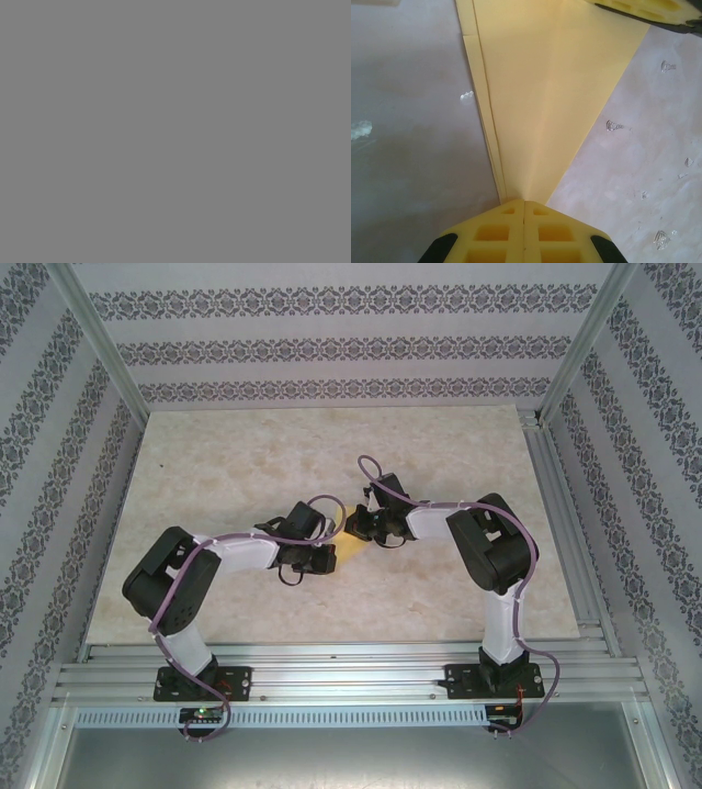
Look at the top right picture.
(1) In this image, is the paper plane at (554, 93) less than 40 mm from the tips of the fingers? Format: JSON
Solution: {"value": false}
